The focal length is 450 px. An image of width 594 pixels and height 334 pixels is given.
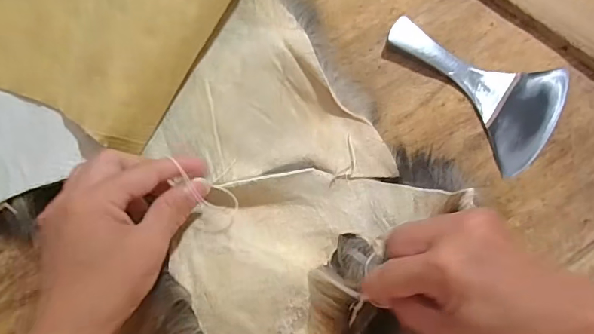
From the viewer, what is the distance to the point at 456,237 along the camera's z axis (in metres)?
0.21

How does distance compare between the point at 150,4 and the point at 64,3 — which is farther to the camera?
the point at 64,3

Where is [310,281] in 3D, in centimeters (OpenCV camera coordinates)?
(1.0, 7.0, 27.5)

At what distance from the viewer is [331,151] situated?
30.3cm

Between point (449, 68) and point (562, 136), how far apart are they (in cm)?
9.8

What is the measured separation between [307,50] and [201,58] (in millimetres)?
77

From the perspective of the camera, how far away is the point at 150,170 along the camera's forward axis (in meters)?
0.28

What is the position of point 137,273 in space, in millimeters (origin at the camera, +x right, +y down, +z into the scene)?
(-85, 58, 257)

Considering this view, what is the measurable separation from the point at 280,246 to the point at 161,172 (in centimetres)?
8.6

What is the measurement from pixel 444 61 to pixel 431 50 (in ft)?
0.04

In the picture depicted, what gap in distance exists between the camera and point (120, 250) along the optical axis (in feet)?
0.83

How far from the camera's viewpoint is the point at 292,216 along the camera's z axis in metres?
0.30

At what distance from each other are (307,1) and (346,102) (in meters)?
0.09

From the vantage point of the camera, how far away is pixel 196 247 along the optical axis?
0.999 feet

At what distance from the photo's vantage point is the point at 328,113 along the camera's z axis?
311 millimetres

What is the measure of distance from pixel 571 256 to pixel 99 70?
13.76 inches

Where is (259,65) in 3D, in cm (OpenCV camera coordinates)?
(-2.4, -6.9, 31.3)

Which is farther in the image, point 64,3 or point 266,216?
point 64,3

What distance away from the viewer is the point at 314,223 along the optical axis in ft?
0.97

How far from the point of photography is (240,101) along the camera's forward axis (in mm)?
317
